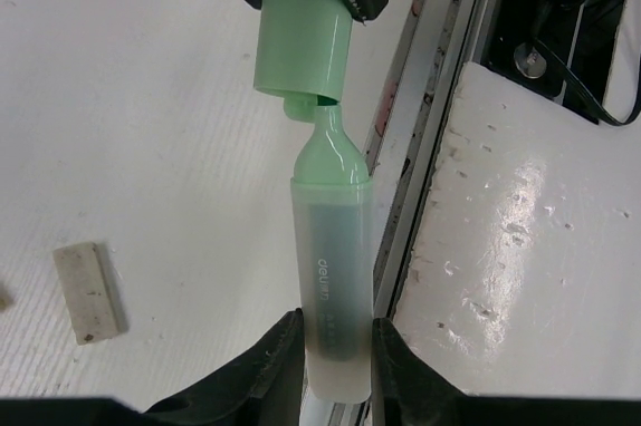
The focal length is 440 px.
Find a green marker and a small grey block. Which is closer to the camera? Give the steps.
Green marker: at (304, 39), depth ≈ 10.6 cm
Small grey block: at (87, 300), depth ≈ 23.3 cm
Compare the depths: 10.6 < 23.3
Closer to the camera: green marker
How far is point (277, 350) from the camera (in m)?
0.108
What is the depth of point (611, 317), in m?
0.345
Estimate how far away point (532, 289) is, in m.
0.326
